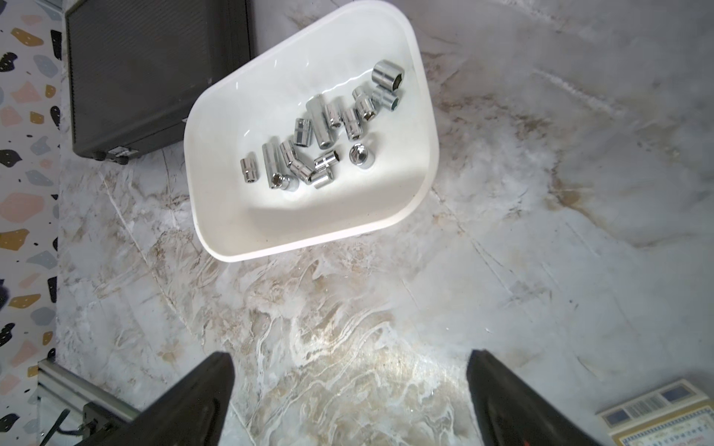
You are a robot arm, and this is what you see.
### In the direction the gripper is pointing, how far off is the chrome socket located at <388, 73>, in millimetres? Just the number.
195

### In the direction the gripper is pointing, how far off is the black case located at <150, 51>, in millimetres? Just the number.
285

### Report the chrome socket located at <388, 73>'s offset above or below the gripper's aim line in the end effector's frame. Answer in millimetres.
up by 99

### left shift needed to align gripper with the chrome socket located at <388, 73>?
No.

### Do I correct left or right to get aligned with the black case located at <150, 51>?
left

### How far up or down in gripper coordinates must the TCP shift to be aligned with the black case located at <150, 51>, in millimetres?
up by 124

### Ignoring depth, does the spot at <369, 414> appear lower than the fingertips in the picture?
Yes.

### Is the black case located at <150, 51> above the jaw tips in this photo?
Yes.

